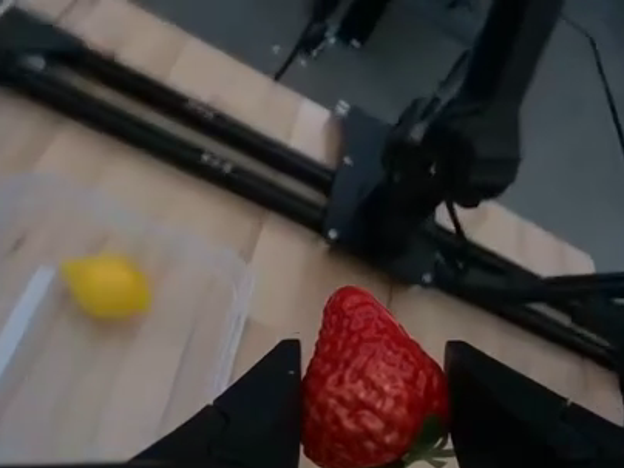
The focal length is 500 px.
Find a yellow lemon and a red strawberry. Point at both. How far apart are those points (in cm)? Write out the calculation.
Yellow lemon: at (105, 280), depth ≈ 32.5 cm
Red strawberry: at (374, 379), depth ≈ 9.4 cm
Gap across the image ≈ 15.5 cm
Depth gap = 32.5 - 9.4 = 23.1 cm
Distance = sqrt(gap across the image^2 + depth gap^2) = sqrt(15.5^2 + 23.1^2) = 27.8 cm
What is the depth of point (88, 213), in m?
0.382
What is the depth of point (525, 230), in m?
0.678
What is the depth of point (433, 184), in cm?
41.7
